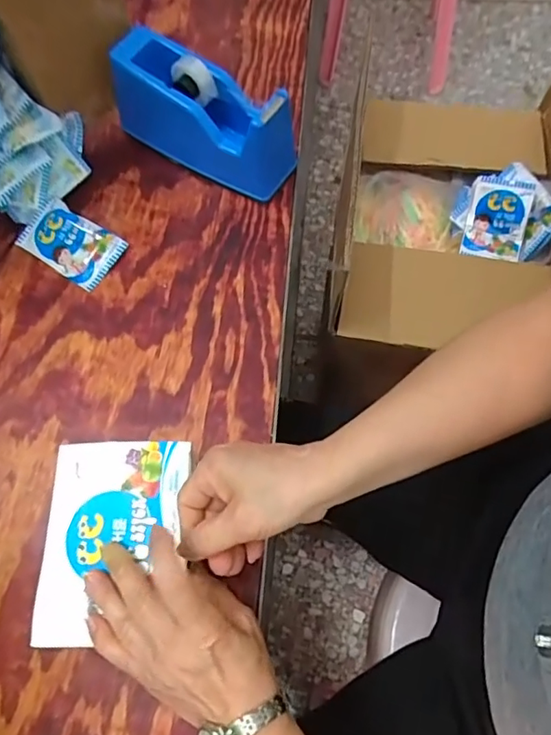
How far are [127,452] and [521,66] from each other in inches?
75.32

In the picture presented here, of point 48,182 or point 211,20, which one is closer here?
point 48,182

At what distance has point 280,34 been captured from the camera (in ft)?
2.512

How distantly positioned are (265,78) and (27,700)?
2.364 ft

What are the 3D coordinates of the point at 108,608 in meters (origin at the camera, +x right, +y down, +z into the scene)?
(-0.114, 0.163, 0.362)

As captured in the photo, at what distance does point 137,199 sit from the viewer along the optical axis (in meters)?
0.625

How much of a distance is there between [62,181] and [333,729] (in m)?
0.615

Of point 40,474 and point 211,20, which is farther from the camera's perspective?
point 211,20

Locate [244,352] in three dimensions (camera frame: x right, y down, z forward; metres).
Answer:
(-0.030, -0.015, 0.531)

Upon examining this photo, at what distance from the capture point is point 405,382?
0.361m

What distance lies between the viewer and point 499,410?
1.137ft

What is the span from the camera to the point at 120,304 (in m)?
0.558

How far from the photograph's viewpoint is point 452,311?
753 millimetres

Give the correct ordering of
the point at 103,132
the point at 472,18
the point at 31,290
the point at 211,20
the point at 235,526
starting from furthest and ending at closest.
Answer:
1. the point at 472,18
2. the point at 211,20
3. the point at 103,132
4. the point at 31,290
5. the point at 235,526

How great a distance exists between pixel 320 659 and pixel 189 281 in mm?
756

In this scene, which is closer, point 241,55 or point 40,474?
point 40,474

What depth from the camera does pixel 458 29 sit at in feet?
6.241

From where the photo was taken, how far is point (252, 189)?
0.605 m

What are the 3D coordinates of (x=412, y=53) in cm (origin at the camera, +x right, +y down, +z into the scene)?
(45.7, -105.1, 183.3)

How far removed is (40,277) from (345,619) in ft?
2.630

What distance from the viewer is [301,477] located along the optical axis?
345 mm

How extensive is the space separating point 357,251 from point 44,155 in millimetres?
378

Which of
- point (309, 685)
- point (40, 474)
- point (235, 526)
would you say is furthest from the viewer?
point (309, 685)
